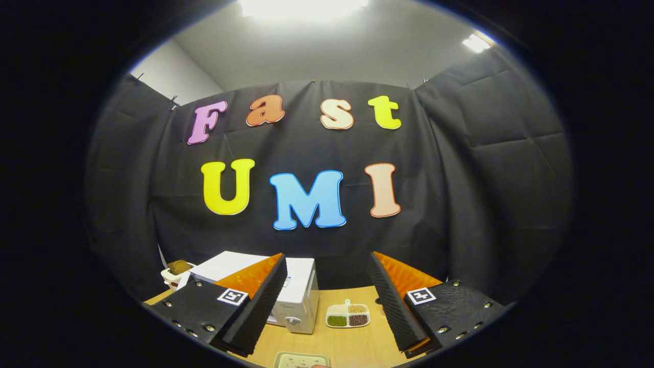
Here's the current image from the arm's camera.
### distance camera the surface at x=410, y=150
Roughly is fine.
69 cm

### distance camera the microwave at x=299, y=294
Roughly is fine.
31 cm

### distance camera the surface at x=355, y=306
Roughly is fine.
44 cm

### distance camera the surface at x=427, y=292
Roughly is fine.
6 cm

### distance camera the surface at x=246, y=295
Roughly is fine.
7 cm

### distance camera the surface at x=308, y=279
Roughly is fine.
40 cm

